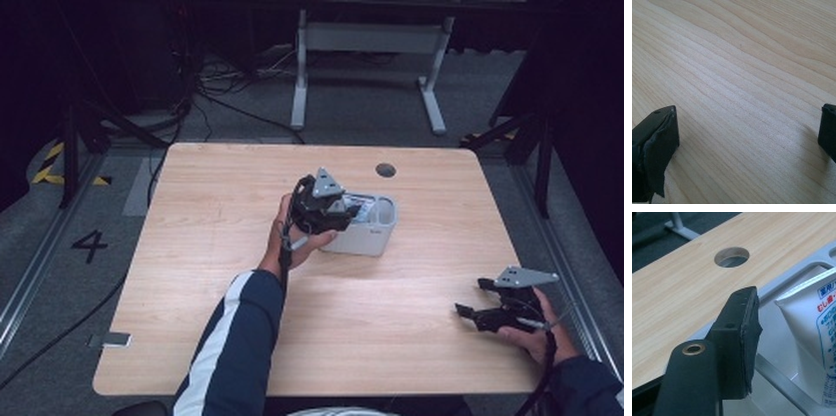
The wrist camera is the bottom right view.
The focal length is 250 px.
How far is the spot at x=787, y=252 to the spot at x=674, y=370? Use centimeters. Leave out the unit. 31.1
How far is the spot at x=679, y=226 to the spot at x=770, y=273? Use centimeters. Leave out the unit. 154.9
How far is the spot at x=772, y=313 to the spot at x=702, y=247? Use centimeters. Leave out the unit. 27.6
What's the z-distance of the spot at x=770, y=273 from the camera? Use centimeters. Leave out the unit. 32.4
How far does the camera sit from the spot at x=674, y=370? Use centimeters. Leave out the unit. 6.9
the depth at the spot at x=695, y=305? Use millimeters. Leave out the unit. 312
